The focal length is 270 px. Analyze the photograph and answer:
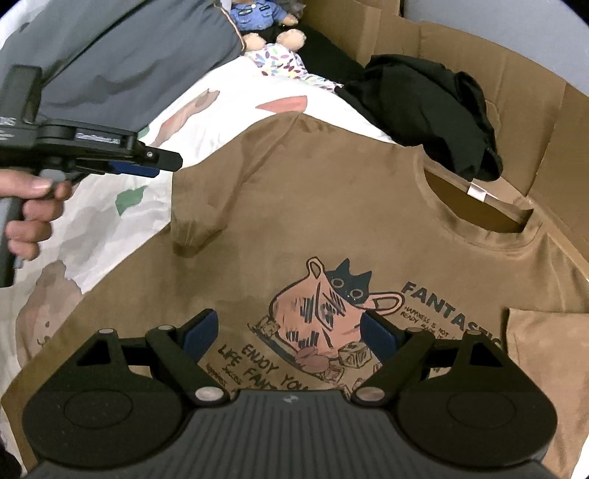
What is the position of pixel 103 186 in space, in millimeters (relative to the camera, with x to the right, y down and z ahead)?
(-351, -113, 403)

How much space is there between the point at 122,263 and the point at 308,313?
0.211m

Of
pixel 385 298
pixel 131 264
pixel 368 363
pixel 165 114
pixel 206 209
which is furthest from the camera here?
pixel 165 114

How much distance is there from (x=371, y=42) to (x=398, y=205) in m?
0.425

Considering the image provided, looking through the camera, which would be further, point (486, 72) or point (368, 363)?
point (486, 72)

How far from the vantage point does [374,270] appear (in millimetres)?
254

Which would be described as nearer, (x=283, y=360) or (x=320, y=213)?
(x=283, y=360)

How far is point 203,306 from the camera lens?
244mm

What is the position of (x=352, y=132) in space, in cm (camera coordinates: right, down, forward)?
(8.5, -16.7, 36.2)

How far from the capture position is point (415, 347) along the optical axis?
77 millimetres

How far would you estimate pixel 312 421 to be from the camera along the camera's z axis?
0.155 feet

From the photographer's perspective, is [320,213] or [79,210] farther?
[79,210]

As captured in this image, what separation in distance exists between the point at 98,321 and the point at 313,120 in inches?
14.86

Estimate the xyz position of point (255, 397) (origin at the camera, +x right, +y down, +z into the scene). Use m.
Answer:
(-0.009, 0.033, 0.054)

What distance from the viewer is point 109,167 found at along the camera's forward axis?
0.214m

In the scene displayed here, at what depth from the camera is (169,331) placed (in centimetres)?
8.6

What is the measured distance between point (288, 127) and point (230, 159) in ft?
0.307

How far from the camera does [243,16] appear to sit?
47.3 cm

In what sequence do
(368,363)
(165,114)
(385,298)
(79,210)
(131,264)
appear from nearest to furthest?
1. (368,363)
2. (385,298)
3. (131,264)
4. (79,210)
5. (165,114)

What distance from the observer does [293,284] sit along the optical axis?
25.1cm

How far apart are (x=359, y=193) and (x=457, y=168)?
0.518ft

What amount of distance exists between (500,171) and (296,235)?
358mm

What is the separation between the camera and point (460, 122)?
320mm
